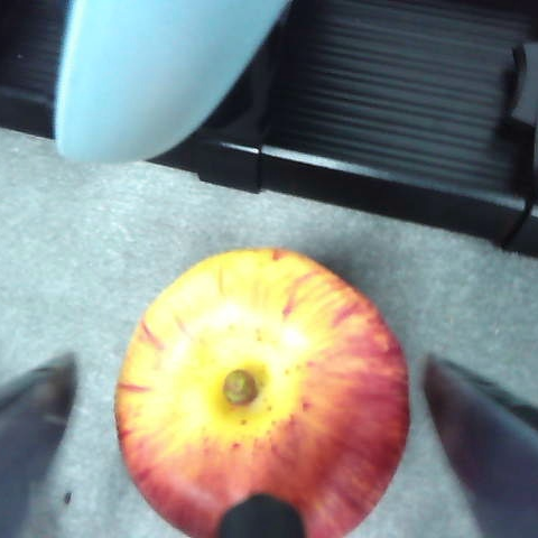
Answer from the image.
The axial distance from the jaws to the long black plate rack at pixel column 390, row 123 is 7.9 cm.
Laterally, the red-yellow apple at pixel column 261, row 386 lies away from the gripper tips by 0.2 cm right.
To line up with the long black plate rack at pixel column 390, row 123, the gripper must shift right.
The red-yellow apple at pixel column 261, row 386 sits 10.6 cm from the camera.
